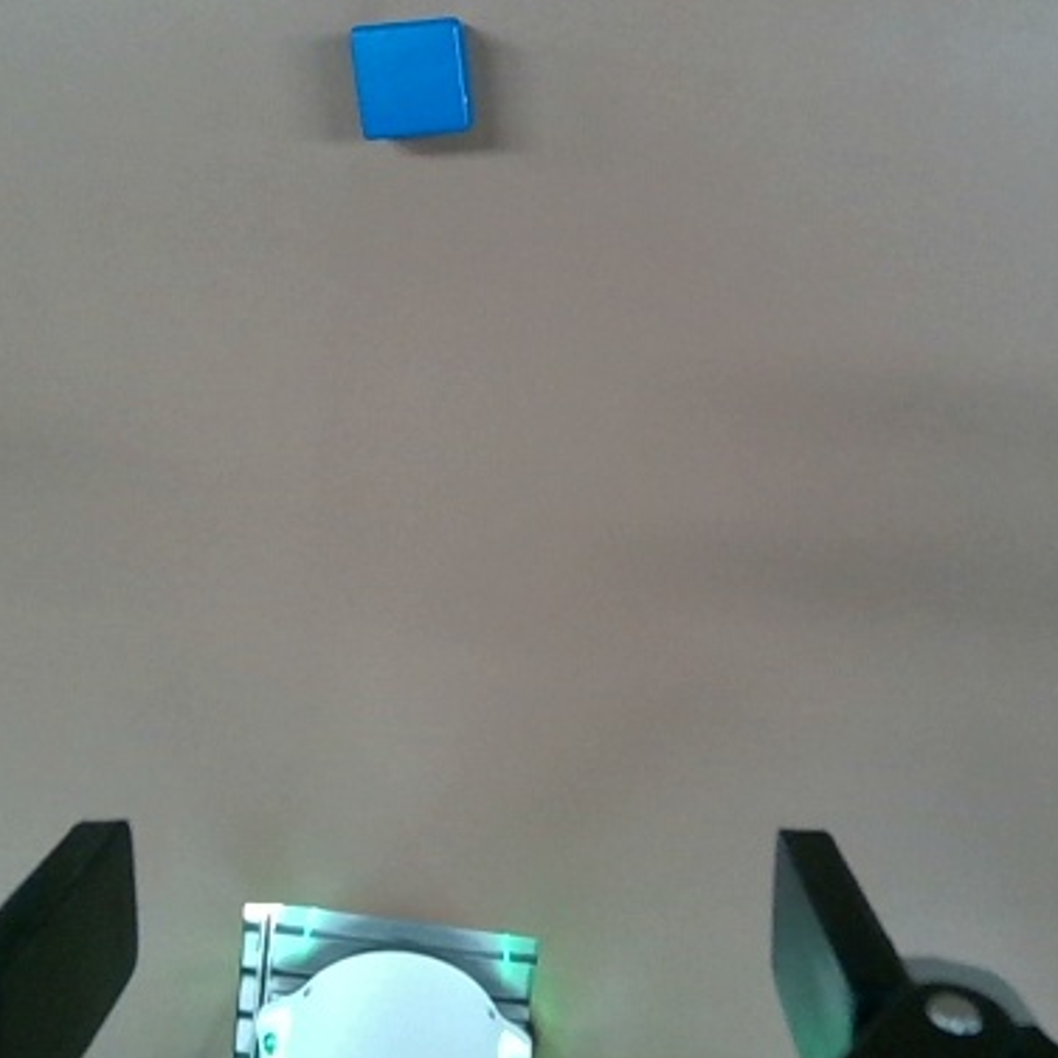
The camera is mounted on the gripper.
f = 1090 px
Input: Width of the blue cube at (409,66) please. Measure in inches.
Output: Best guess: 2.0 in.
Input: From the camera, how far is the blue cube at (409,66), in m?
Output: Roughly 0.484 m from the viewpoint.
